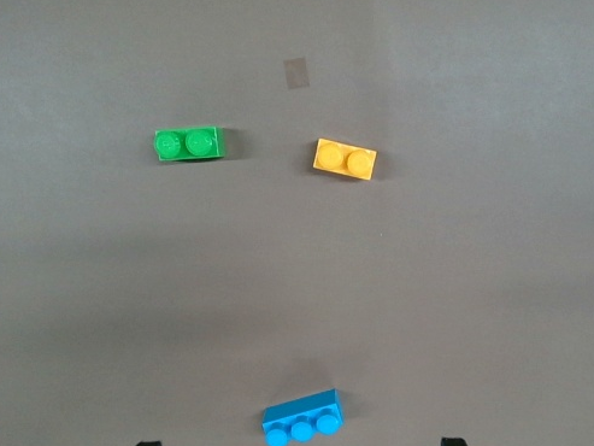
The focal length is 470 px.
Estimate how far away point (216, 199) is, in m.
0.531
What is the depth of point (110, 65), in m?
0.491
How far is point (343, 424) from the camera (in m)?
0.609
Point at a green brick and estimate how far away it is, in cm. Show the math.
Position in the image: (174, 142)
Edges: (154, 146), (224, 142)
Size in pixels = sqrt((224 - 154)^2 + (146 - 142)^2) = 70 px
Real size: about 6.9 cm
Depth = focal length * real size / size in pixels = 470 * 6.9 / 70 = 46.3 cm
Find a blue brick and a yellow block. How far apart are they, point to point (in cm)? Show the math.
Blue brick: pixel (297, 420), depth: about 56.4 cm
Yellow block: pixel (342, 158), depth: about 49.1 cm
Gap across the image: about 30.3 cm
Depth gap = 56.4 - 49.1 = 7.3 cm
Straight-line distance = sqrt(gap across the image^2 + depth gap^2) = sqrt(30.3^2 + 7.3^2) = 31.2 cm
